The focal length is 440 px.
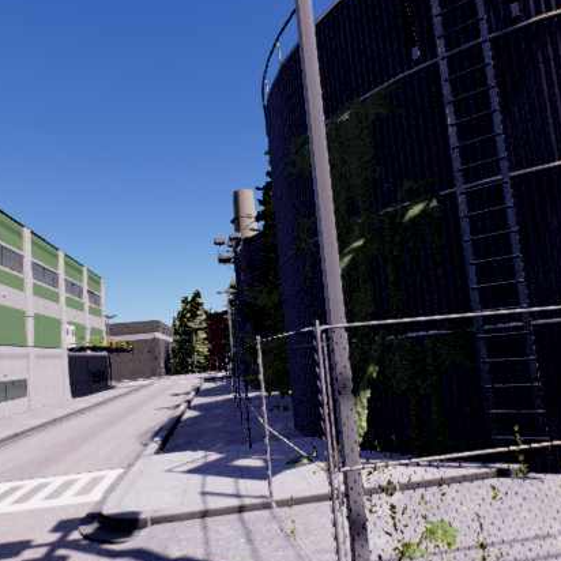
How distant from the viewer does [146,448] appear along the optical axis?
1459 centimetres

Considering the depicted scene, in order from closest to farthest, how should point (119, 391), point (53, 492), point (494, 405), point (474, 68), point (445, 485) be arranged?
1. point (445, 485)
2. point (494, 405)
3. point (474, 68)
4. point (53, 492)
5. point (119, 391)

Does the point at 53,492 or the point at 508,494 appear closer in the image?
the point at 508,494

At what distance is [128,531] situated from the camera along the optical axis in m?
7.33

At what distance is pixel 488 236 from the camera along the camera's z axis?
9.11 m

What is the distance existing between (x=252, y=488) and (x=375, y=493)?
2.44 m

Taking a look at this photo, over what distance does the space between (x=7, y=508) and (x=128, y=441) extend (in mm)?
7260

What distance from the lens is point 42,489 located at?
10773mm

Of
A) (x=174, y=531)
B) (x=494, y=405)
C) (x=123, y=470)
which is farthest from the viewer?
(x=123, y=470)

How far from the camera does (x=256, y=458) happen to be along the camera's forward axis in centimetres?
1109

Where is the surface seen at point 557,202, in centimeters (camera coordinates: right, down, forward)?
(552, -152, 891)

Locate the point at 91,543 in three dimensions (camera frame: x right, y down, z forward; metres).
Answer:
(-3.22, 4.52, 7.10)

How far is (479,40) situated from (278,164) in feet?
24.2

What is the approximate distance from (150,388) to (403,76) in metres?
47.7

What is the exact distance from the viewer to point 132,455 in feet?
46.0

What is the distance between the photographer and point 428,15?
10.7 m

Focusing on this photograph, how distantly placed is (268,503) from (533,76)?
10.0m

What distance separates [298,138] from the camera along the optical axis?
547 inches

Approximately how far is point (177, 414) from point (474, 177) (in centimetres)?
1759

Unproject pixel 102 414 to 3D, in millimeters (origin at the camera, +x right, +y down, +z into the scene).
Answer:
(-11404, 8673, 27222)

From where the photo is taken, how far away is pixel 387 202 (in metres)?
11.0

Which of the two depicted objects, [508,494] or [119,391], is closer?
[508,494]

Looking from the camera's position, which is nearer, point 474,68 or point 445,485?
point 445,485
